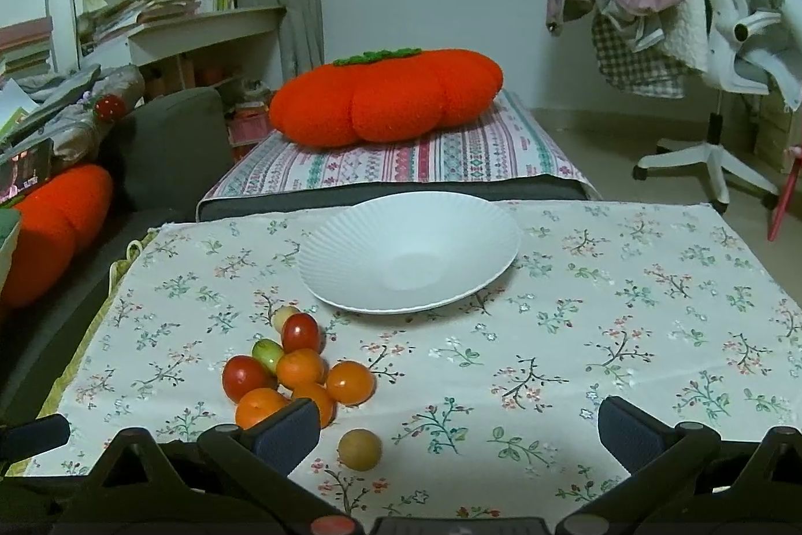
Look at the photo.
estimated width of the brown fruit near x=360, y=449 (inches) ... 1.1
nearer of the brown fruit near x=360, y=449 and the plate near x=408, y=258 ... brown fruit
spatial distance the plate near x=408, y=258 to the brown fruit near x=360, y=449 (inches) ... 9.2
